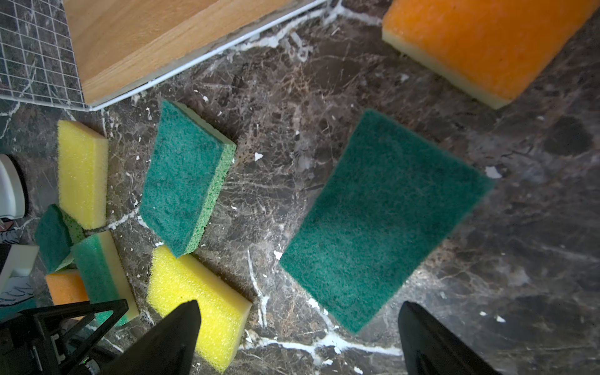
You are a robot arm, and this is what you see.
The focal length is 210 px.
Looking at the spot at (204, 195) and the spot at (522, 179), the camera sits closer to the spot at (522, 179).
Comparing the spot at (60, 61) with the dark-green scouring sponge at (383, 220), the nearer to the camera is the dark-green scouring sponge at (383, 220).
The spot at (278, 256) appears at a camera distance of 0.18 m.
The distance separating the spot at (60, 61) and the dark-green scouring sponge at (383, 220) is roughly 0.42 m.
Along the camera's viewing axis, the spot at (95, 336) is 0.24 m out.
